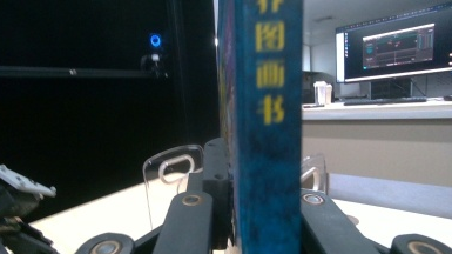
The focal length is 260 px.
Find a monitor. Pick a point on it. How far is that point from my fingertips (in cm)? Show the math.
Where the fingertips would meet: at (233, 156), depth ≈ 11.2 cm
Monitor: at (404, 45), depth ≈ 149.7 cm
Ahead = object depth - fingertip depth = 149.7 - 11.2 = 138.5 cm
Right of the fingertips ≈ 112.2 cm
Down from the fingertips ≈ -57.3 cm
Total distance = √(ahead² + right² + down²) = √(138.5² + 112.2² + (-57.3)²) = 187.2 cm
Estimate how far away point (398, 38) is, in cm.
151.1
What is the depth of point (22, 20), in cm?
115.2
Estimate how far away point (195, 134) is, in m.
1.808
